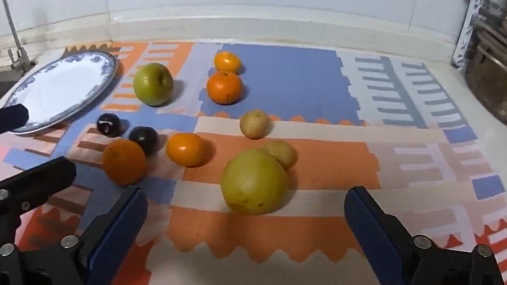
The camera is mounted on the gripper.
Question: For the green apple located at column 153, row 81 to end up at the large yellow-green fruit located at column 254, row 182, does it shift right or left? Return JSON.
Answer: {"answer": "right"}

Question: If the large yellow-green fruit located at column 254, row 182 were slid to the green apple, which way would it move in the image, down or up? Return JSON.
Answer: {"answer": "up"}

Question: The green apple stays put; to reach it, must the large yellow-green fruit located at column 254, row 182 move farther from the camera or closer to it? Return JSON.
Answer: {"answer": "farther"}

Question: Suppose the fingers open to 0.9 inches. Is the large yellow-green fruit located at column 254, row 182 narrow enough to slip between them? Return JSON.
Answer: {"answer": false}

